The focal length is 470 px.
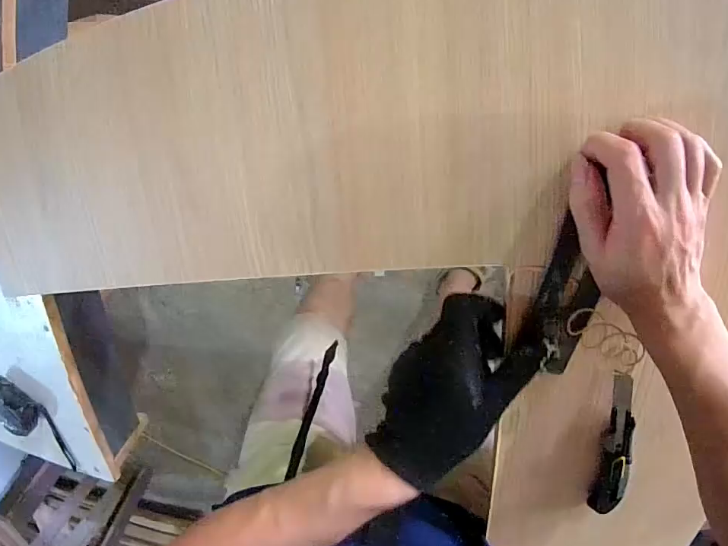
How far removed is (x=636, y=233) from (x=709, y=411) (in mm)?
133

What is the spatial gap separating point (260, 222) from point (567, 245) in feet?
0.708

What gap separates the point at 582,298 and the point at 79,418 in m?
0.556

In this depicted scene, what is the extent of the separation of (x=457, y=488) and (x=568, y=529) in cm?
15.2

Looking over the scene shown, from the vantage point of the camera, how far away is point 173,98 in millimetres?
291

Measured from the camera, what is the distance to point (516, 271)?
32.2 centimetres

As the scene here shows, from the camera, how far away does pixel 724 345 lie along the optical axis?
0.244m

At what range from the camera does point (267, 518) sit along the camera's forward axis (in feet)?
1.007

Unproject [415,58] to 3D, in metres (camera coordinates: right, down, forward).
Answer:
(0.030, -0.132, 0.266)

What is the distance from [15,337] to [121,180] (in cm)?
28.4

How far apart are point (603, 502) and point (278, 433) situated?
397 mm

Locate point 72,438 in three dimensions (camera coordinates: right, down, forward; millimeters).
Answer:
(-382, 207, 497)

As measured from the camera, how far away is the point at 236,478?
1.707ft

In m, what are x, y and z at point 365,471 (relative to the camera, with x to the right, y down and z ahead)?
(0.000, 0.140, 0.311)

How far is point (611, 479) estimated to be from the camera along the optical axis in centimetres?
39.0

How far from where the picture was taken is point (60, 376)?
1.470 feet

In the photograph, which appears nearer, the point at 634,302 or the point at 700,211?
the point at 700,211

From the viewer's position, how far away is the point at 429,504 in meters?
0.508

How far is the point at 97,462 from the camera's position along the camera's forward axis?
514 mm
